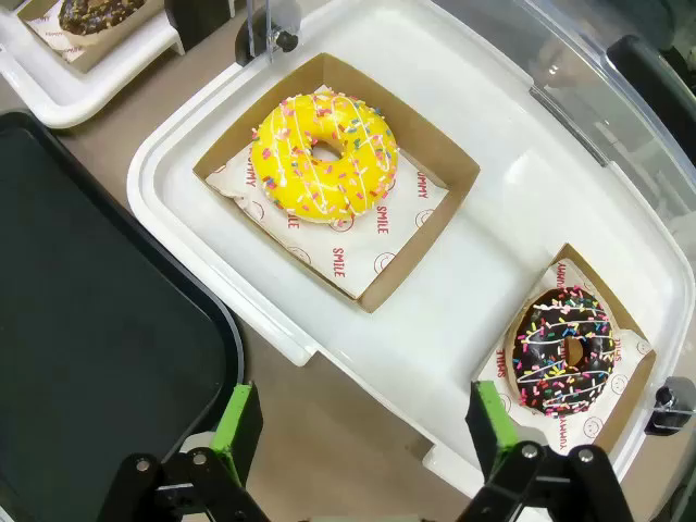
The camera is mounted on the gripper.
(1) Distance of the white tray near x=479, y=272 from the lens? Answer in centimetres. Reply in plain English.
Solution: Estimated at 27.3 centimeters.
(2) Which lies at a shorter distance from the camera: the spot at x=517, y=324 or the spot at x=481, y=134? Reply in plain English.
Solution: Closer: the spot at x=517, y=324
(3) Which is nearer in depth, the spot at x=360, y=369 or the spot at x=436, y=113? Reply in plain English.
Solution: That would be the spot at x=360, y=369.
(4) For this image, is the spot at x=373, y=470 less than 11 centimeters away from the camera?
Solution: no
(5) Measure the white tray near x=479, y=272 to the spot at x=517, y=324, straight line. Answer in centimetres. Reply in plain English.
Solution: 4.9 centimeters
(6) Less than 51 centimeters from the camera: is that where the spot at x=422, y=106 is?
Solution: yes
